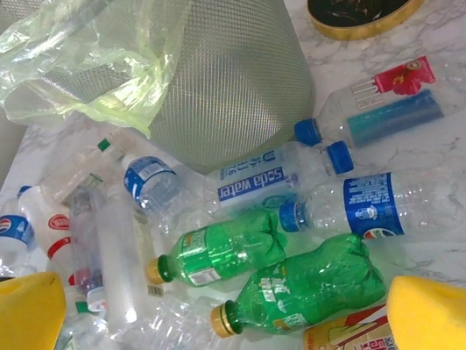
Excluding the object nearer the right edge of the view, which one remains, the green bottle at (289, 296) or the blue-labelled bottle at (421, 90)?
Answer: The green bottle
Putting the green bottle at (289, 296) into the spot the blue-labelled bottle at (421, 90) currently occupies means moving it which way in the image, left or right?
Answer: Right
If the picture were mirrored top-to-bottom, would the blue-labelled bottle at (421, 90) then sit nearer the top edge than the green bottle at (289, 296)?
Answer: No
